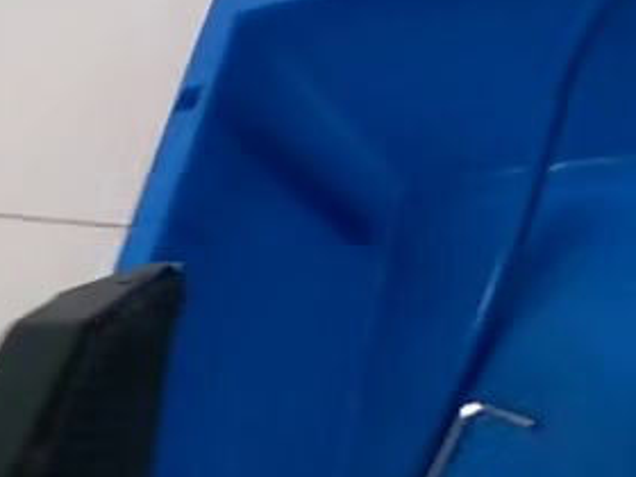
nearest to cam (the spot at pixel (123, 323)|the spot at pixel (396, 3)): the spot at pixel (123, 323)
distance camera to the spot at pixel (578, 430): 193 mm
farther target (the spot at pixel (539, 291), the spot at pixel (396, 185)): the spot at pixel (396, 185)
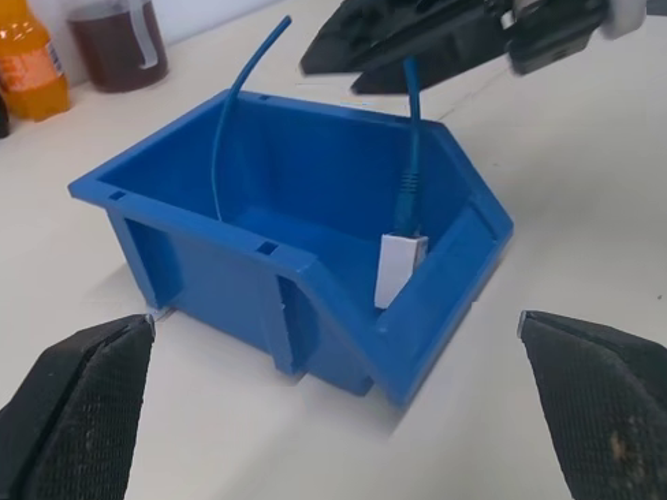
nearest to cam (the spot at pixel (8, 4)|the spot at pixel (323, 305)): the spot at pixel (323, 305)
distance camera to the white coupler seen at (399, 265): 280 mm
farther target (the spot at pixel (30, 97), the spot at pixel (14, 452)): the spot at pixel (30, 97)
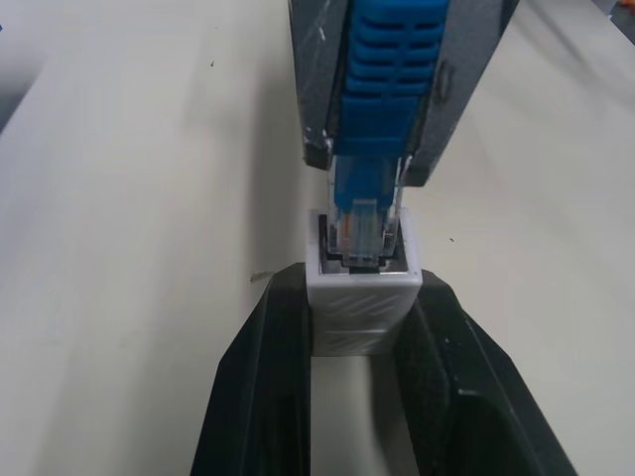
nearest to cam (the spot at pixel (325, 140)|the spot at pixel (266, 180)): the spot at pixel (325, 140)
distance camera to the white coupler seen at (364, 302): 74 mm
